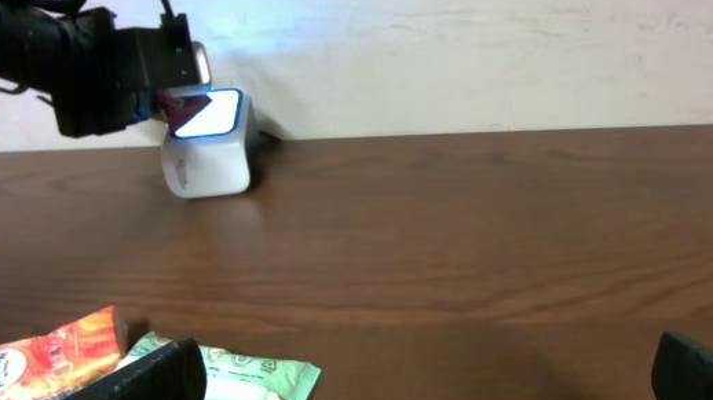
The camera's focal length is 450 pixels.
Prompt: For someone standing opposite the camera and facing it, is the teal packet at (x=259, y=388) to their right or left of the orange packet at (x=43, y=367)?
Response: Left

Prompt: Sweeping your eyes across this photo in one direction, from which side, right or left, should you start so that the orange packet at (x=43, y=367) is seen before the teal packet at (x=259, y=388)?
Response: Left

